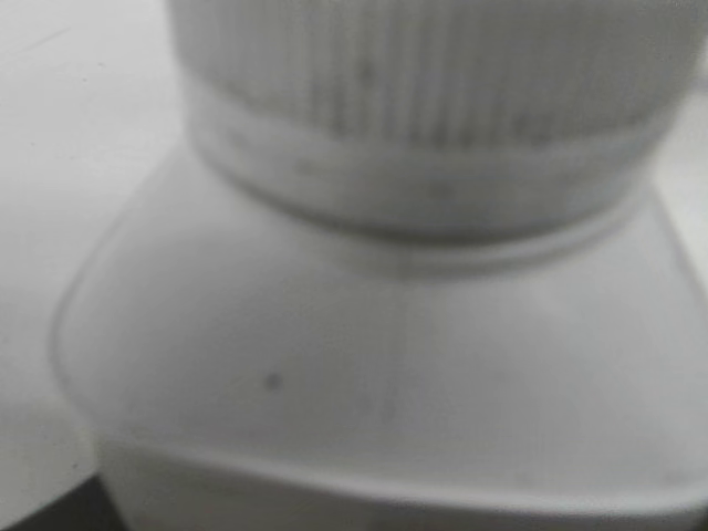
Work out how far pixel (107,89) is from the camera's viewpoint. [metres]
roughly 0.247 metres
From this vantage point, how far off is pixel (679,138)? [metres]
roughly 0.247 metres
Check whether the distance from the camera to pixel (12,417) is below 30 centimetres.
yes
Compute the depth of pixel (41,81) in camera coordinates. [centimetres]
roughly 24.8 centimetres
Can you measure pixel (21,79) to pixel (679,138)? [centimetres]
roughly 29.8 centimetres
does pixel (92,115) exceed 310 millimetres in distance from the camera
no
